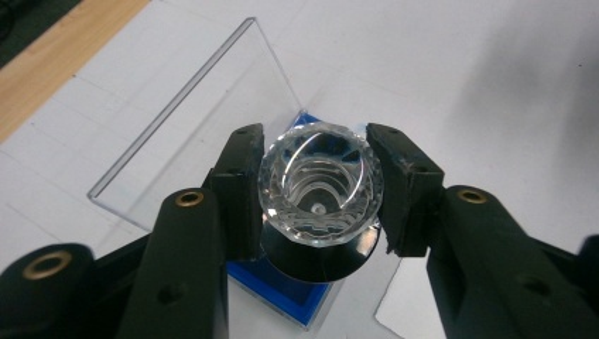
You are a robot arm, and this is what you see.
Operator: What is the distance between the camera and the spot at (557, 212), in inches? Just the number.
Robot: 8.9
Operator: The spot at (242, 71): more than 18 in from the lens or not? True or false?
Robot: false
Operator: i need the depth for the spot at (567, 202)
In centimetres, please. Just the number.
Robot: 22.8
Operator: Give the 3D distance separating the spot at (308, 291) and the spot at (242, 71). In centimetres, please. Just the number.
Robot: 14.9
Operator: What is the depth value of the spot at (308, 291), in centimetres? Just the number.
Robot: 19.5
